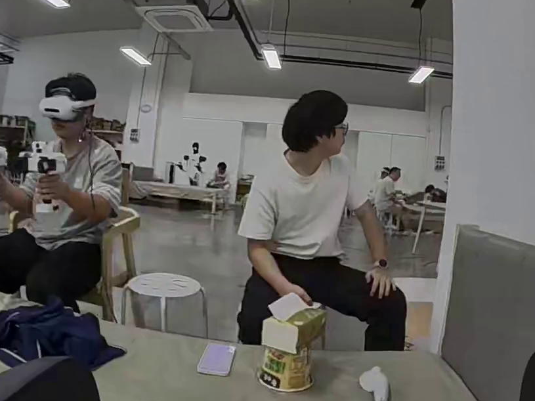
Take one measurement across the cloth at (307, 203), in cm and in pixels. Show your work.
Actual size ≈ 37.2 cm
Edges: (255, 178), (341, 219)
Apparent size = √((341 - 255)² + (219 - 178)²) = 95 px
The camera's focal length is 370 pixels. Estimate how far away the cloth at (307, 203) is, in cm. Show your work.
Distance from the camera = focal length × actual size / apparent size = 370 × 37.2 / 95 = 144.9 cm
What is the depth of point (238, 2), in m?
5.751
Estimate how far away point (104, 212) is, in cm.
133.5
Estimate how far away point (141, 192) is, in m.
7.970
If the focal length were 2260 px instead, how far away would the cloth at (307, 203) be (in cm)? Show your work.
Distance from the camera = focal length × actual size / apparent size = 2260 × 37.2 / 95 = 885.0 cm
